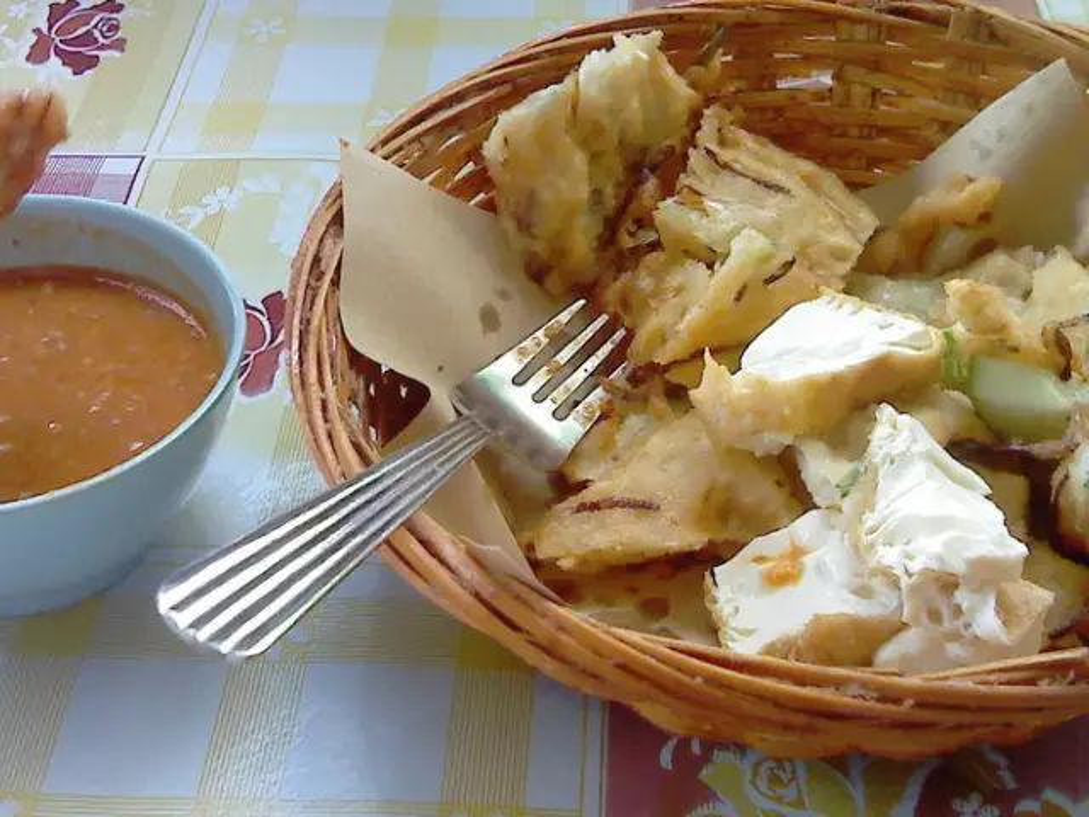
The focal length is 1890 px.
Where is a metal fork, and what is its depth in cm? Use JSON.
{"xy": [395, 487], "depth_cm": 49.2}
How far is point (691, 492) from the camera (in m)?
0.537
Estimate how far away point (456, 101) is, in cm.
61.4
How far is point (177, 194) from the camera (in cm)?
70.4
